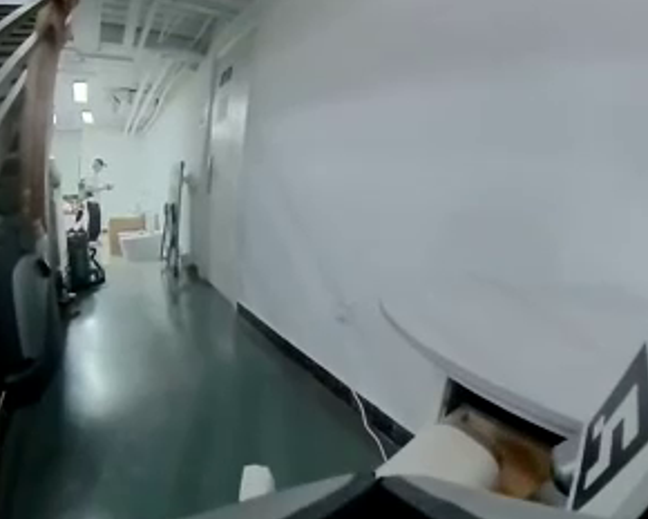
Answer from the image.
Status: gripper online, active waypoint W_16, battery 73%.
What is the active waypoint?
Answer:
The active waypoint is W_16.
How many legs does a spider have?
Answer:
Eight legs
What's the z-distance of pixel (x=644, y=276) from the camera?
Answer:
0.55 m
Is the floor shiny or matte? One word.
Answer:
Shiny
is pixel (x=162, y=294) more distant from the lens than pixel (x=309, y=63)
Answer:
Yes
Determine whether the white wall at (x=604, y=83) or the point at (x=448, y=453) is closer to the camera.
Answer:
The point at (x=448, y=453)
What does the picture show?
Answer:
It shows a view down an indoor space with a white wall and a glossy dark green floor, with gripper parts along the bottom edge.
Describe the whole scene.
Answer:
A corridor-like indoor space has a shiny dark green floor and a long white wall with a dark baseboard on the right. Farther back there are a door, a cardboard box, a white container, and what looks like a person near some chairs or equipment. In the foreground, parts of the gripper and a black and white marker are visible, along with a white rounded object and something orange-brown.
